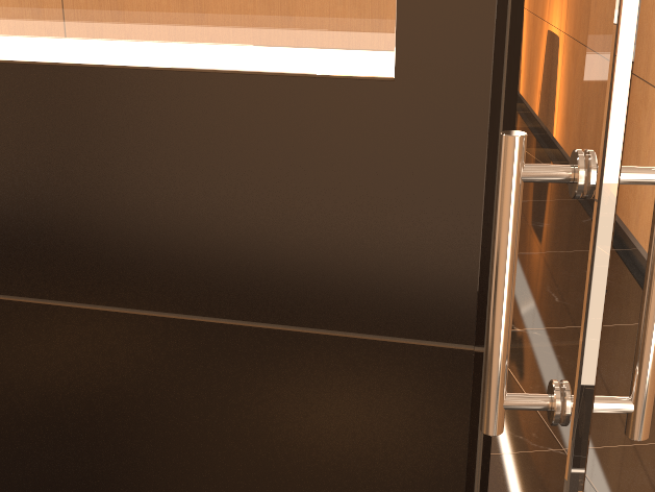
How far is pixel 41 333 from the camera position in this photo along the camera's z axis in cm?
206

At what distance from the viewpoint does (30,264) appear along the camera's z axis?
2.01 meters

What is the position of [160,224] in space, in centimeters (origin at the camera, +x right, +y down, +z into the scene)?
(-34, -4, 190)

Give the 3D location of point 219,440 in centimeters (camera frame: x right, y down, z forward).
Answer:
(-24, 43, 203)

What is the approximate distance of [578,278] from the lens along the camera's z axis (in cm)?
87

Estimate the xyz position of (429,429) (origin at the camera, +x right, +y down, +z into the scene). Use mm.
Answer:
(211, 379, 1896)

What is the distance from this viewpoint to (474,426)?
1.76m

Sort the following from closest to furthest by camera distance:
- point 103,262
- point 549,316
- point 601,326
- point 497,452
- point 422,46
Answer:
point 601,326, point 549,316, point 497,452, point 422,46, point 103,262

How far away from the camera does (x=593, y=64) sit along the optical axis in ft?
2.73

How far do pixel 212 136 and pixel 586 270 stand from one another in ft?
3.62

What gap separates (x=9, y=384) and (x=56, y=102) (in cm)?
68

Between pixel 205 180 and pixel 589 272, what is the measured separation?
1130 millimetres

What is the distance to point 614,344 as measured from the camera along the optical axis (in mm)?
4013

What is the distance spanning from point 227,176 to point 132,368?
51cm

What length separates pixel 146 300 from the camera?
77.4 inches

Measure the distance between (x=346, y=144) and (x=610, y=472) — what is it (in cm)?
186

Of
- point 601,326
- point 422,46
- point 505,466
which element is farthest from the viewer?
point 422,46

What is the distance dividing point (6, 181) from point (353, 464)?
947 millimetres

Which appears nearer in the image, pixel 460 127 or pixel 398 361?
pixel 460 127

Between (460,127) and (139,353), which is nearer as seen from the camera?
(460,127)

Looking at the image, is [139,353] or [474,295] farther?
[139,353]

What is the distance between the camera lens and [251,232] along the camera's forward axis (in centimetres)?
185

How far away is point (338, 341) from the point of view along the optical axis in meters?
1.88
